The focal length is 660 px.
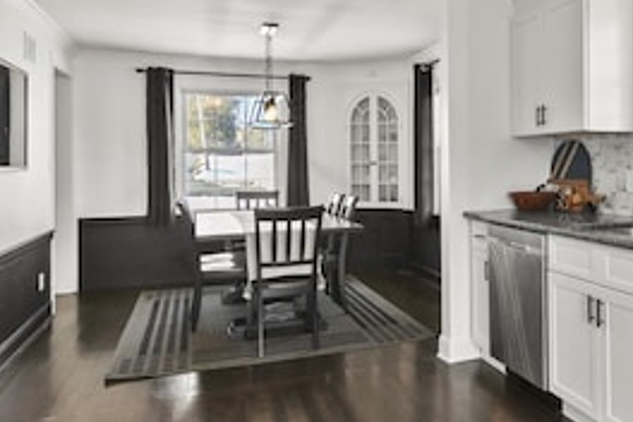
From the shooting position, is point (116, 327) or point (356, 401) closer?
point (356, 401)

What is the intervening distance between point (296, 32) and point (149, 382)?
10.6 feet

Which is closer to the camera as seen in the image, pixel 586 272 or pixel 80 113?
pixel 586 272

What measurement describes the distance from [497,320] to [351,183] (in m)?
4.40

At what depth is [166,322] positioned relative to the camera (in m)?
5.65

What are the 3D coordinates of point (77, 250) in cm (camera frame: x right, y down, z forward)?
(-219, 36, 728)

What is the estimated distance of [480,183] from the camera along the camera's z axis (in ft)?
13.4

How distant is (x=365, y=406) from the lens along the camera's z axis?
3.49 m

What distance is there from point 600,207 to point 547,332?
0.96 metres

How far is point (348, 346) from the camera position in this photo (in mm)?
4562

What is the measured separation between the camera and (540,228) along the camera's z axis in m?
3.12

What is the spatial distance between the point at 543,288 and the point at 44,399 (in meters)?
2.70

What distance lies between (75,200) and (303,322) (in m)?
3.14

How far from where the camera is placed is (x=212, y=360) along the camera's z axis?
14.7ft

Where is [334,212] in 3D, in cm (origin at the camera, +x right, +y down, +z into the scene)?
(22, 0, 607)

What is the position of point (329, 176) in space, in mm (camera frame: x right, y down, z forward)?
(228, -415, 7889)

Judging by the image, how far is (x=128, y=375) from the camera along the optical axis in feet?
14.1

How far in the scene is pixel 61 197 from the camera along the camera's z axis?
23.3 ft

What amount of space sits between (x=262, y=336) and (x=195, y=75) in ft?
12.0

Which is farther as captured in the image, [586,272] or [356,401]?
[356,401]

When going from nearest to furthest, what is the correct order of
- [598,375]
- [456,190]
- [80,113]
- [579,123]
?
[598,375]
[579,123]
[456,190]
[80,113]

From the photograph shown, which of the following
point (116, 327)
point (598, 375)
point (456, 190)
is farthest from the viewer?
point (116, 327)

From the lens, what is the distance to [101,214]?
741 cm
